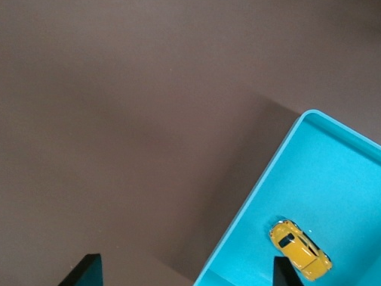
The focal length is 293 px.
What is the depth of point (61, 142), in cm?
51.1
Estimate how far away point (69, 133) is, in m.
0.51
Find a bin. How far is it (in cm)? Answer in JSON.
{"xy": [358, 170], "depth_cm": 43.1}
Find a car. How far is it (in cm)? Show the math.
Pixel: (299, 248)
Opposite edges: (275, 223), (323, 274)
Size in pixels = sqrt((323 - 275)**2 + (274 - 223)**2) = 70 px
Physical size ~ 10.3 cm
Distance from the camera = focal length * physical size / size in pixels = 293 * 10.3 / 70 = 43.1 cm
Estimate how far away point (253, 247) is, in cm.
48.1
